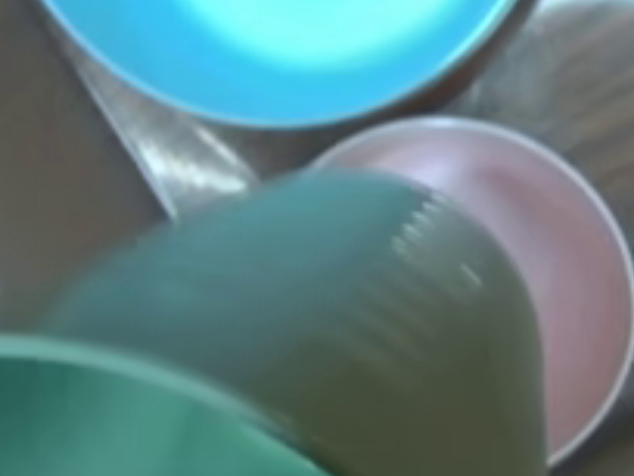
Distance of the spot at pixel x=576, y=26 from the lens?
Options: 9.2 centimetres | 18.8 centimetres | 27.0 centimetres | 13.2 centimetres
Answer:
27.0 centimetres
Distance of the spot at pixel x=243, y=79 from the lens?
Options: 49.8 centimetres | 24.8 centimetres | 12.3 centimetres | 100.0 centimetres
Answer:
24.8 centimetres
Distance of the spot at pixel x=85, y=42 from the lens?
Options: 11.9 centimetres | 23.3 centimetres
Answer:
23.3 centimetres
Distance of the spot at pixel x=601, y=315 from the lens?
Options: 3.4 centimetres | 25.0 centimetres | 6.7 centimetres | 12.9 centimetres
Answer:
25.0 centimetres
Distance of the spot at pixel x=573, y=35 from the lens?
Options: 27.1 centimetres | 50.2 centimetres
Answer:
27.1 centimetres
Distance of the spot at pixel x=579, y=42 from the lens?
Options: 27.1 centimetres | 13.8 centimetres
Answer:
27.1 centimetres
